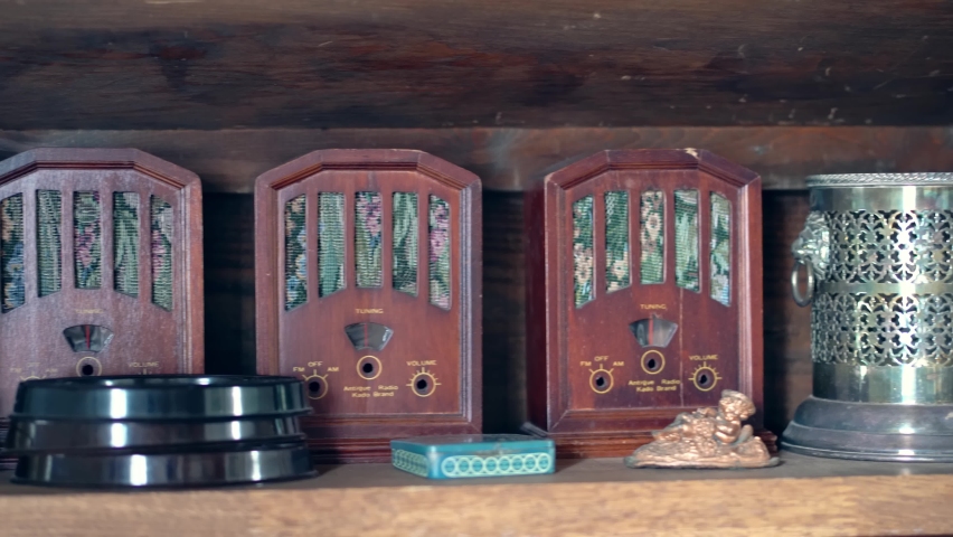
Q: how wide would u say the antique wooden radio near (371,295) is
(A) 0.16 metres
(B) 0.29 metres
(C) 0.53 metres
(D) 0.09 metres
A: (A)
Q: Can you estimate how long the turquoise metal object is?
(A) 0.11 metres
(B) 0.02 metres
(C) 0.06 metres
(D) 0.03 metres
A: (A)
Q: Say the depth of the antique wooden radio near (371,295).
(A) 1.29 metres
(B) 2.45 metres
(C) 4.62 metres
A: (A)
